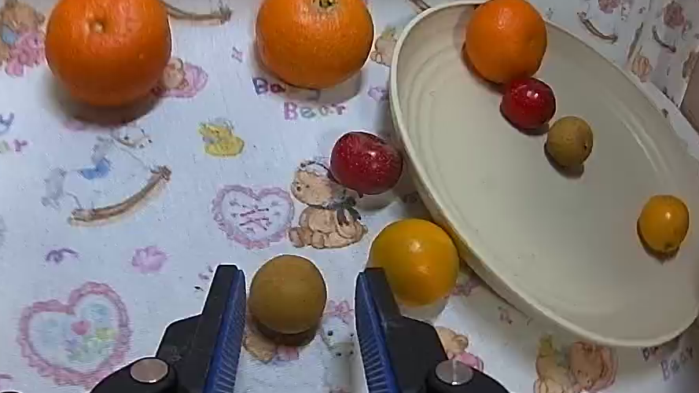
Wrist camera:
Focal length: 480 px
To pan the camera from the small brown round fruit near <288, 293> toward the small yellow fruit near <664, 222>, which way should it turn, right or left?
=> right
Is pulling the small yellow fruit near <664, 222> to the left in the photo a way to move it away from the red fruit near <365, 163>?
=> no
